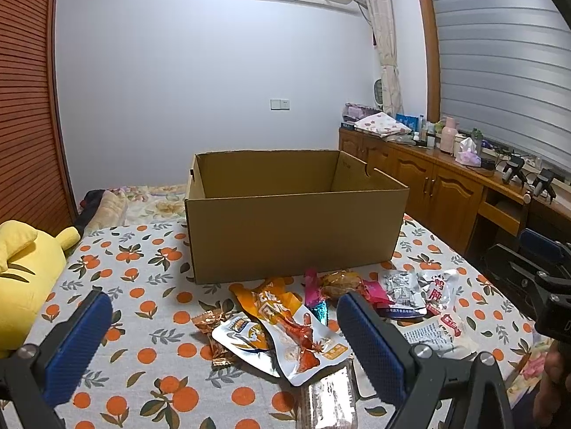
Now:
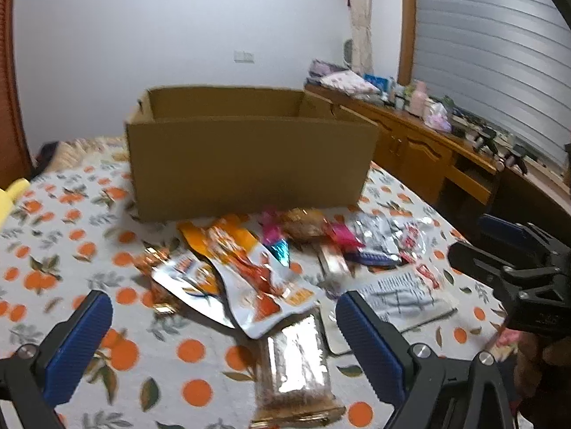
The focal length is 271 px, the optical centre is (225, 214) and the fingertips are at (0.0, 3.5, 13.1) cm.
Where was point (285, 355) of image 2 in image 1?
[322, 399]
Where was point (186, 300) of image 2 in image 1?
[240, 355]
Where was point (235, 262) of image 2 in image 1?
[282, 322]
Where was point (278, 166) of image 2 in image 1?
[319, 233]
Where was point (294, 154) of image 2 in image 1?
[333, 222]
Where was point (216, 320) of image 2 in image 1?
[265, 371]
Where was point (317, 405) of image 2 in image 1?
out of view
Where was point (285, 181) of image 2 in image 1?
[325, 246]
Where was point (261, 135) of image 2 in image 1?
[304, 208]
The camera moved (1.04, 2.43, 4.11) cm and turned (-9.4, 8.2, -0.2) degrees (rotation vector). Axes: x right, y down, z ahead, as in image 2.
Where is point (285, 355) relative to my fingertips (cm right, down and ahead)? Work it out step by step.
Same point in image 1: (322, 399)
Lens distortion: too large to triangulate
Depth by eye ≈ 16.0 cm
Right of the camera ≈ 4.0 cm
Down from the camera ≈ 9.4 cm
From the fingertips = (right, down, depth) - fingertips = (4.0, 9.4, 16.0) - (0.0, 3.5, 13.1) = (4.0, 5.9, 2.9) cm
Is that point where the fingertips would close? no
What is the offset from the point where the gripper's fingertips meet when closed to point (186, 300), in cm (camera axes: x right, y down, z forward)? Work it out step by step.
Same point in image 1: (240, 355)
Lens distortion: too large to triangulate
Depth by eye ≈ 20.5 cm
Right of the camera ≈ -3.1 cm
Down from the camera ≈ 6.8 cm
From the fingertips = (right, down, depth) - fingertips = (-3.1, 6.8, 20.5) - (0.0, 3.5, 13.1) = (-3.1, 3.3, 7.4) cm
Is that point where the fingertips would close? no
